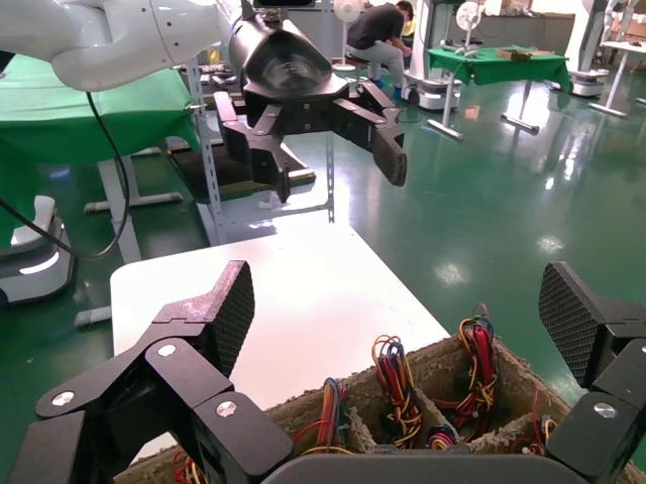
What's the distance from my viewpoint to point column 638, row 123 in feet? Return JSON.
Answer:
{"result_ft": 13.6}
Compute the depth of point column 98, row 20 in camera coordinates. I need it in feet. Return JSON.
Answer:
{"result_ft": 1.7}
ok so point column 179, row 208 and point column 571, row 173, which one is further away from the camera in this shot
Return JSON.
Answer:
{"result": "point column 571, row 173"}
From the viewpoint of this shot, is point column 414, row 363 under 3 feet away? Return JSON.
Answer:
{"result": true}
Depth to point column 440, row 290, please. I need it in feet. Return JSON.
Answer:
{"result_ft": 6.9}
